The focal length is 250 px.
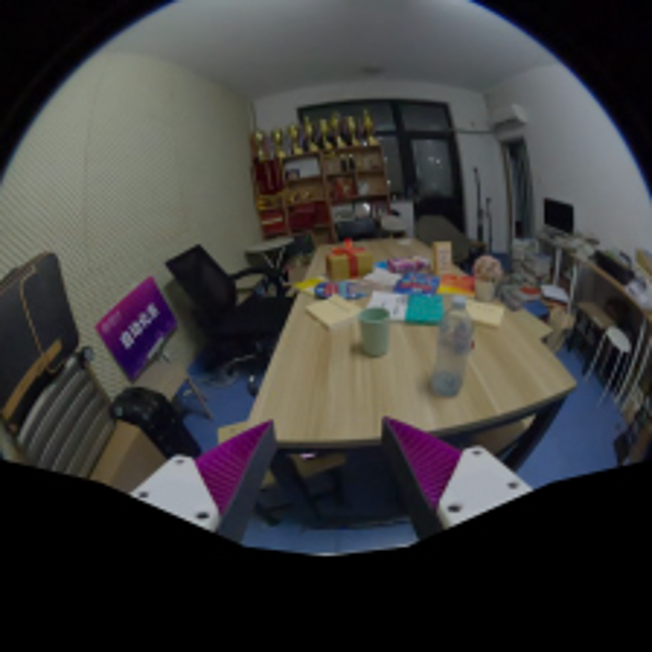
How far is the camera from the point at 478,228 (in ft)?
11.120

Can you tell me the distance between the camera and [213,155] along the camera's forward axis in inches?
80.94

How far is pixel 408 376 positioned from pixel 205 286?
1.554 metres

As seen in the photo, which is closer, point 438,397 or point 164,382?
point 438,397

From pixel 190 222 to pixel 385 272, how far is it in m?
1.747

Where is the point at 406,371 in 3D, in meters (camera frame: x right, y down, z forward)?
(0.188, 0.112, 0.585)

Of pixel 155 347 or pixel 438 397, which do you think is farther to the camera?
pixel 155 347

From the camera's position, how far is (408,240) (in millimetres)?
1955

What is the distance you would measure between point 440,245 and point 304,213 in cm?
271.0

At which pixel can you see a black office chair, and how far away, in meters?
[211,301], 1.643 meters

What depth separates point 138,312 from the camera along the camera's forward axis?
4.143ft

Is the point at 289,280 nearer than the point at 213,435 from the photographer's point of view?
No

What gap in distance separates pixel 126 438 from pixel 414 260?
61.75 inches

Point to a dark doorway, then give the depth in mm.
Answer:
[429, 161], 3026 mm

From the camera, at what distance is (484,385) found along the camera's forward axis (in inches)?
19.00

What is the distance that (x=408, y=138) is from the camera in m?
2.879

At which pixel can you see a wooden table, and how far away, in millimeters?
[365,394], 538 millimeters

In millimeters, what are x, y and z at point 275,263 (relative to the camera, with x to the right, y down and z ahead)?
(-669, -778, 3130)

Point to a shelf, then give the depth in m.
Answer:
(315, 170), 3.139 m

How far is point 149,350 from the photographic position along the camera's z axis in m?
1.339

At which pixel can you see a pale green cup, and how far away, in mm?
[374, 330], 617 mm

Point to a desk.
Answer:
(606, 292)

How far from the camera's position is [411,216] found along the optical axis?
3448 mm
